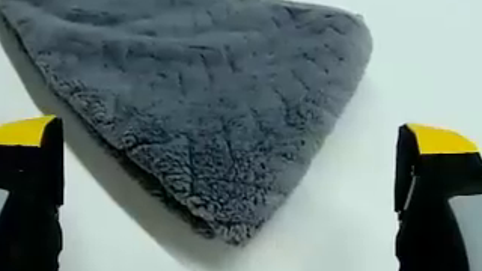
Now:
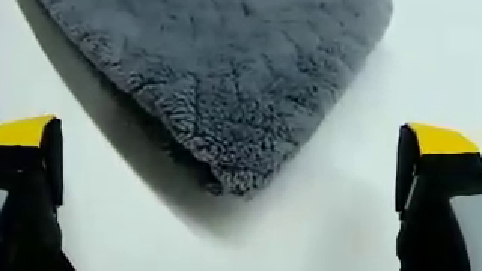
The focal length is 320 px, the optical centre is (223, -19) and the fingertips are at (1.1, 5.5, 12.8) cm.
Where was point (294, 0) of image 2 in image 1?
[277, 45]
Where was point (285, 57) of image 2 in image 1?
[273, 111]
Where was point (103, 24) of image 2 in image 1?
[92, 79]
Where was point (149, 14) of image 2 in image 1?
[137, 67]
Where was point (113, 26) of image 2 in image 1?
[102, 81]
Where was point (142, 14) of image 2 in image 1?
[129, 68]
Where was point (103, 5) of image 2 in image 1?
[89, 58]
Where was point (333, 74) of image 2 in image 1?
[319, 126]
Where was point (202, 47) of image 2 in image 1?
[192, 102]
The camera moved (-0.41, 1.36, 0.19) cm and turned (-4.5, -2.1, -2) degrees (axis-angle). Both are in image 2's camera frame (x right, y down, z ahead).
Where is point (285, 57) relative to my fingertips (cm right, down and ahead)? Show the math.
In image 1: (273, 111)
Lens distortion: too large to triangulate
Depth: about 13.3 cm
Right of the camera = (x - centre x) * depth / focal length = (285 - 223) * 13.3 / 320 = 2.6 cm
Down from the camera = (y - centre y) * depth / focal length = (57 - (-19)) * 13.3 / 320 = 3.2 cm
From the fingertips = (right, down, depth) - fingertips = (2.6, 3.2, 13.3) - (1.1, 5.5, 12.8) = (1.5, -2.3, 0.5) cm
Between the fingers? no
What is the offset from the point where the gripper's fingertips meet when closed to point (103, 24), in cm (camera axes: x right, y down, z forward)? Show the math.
In image 1: (92, 79)
Lens distortion: too large to triangulate
Depth: about 15.8 cm
Right of the camera: about -6.3 cm
Down from the camera: about 2.3 cm
From the fingertips = (right, down, depth) - fingertips = (-6.3, 2.3, 15.8) - (1.1, 5.5, 12.8) = (-7.4, -3.2, 3.0) cm
Between the fingers? no
